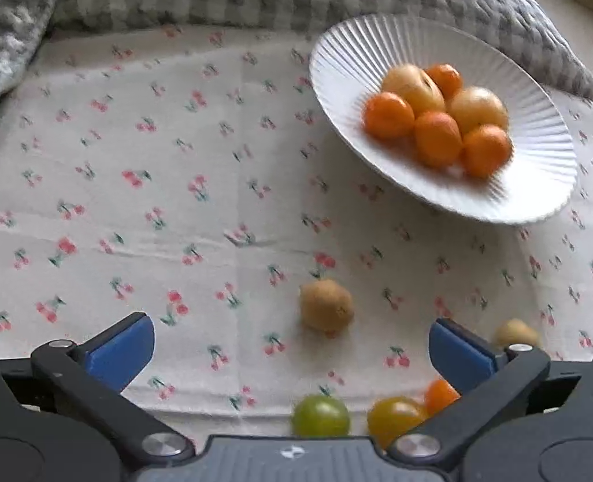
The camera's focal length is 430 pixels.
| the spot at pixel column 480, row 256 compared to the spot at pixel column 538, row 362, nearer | the spot at pixel column 538, row 362 |
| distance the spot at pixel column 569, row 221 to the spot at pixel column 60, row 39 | 46.8 cm |
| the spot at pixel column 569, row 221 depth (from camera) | 31.0 cm |
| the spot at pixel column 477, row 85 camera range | 33.1 cm |
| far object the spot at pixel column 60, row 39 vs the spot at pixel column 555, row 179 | the spot at pixel column 60, row 39 |
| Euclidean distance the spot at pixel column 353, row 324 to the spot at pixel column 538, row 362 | 15.1 cm |
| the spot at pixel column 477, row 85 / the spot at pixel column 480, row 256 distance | 16.0 cm |
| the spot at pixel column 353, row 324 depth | 23.5 cm |
